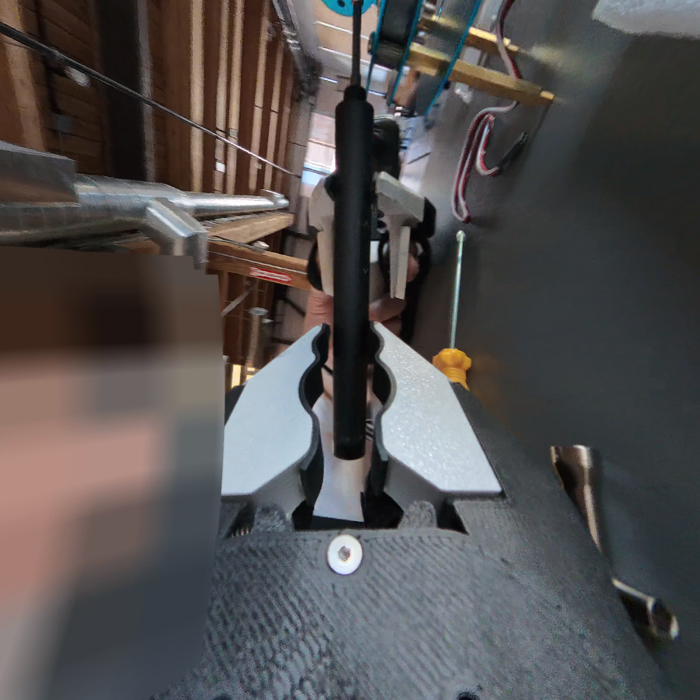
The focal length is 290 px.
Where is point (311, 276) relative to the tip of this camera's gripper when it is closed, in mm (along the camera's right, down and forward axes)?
(-25, -39, 54)

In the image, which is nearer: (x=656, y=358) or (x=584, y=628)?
(x=584, y=628)

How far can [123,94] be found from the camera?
8.019 feet

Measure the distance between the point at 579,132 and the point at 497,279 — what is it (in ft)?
0.18

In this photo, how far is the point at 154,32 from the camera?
2.92 metres

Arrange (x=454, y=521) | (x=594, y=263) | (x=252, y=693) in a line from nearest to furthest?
(x=252, y=693), (x=454, y=521), (x=594, y=263)

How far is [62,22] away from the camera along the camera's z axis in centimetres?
206.6

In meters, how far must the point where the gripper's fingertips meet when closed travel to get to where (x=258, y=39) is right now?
6.92

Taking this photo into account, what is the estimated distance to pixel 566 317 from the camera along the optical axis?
92mm

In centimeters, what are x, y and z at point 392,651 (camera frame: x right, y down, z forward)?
(0.6, 4.1, 4.0)

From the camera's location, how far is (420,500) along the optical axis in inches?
2.62

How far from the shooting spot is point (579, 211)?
9.5 centimetres

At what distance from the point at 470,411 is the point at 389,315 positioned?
0.510 ft

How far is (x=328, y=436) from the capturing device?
311 millimetres

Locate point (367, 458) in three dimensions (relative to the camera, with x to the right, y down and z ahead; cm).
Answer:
(1.8, 11.3, 30.7)

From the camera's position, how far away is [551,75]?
12.5cm

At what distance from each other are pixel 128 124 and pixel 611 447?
3.73 m

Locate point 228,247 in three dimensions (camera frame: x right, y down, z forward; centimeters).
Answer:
(-133.8, -112.9, 323.1)

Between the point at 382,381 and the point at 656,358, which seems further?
the point at 382,381

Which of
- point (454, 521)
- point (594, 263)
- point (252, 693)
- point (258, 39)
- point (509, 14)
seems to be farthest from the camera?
point (258, 39)

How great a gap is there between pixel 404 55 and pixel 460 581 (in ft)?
0.52

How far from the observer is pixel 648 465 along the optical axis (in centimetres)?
6.3

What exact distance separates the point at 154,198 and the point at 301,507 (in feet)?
9.61

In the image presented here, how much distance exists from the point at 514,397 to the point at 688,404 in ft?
0.17

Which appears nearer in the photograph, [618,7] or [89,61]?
[618,7]

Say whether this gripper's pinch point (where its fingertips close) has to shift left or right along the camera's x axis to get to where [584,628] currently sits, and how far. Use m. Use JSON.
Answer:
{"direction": "right", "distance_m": 0.038}

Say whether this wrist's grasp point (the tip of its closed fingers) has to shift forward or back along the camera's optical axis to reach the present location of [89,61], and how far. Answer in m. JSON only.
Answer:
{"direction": "forward", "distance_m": 2.173}
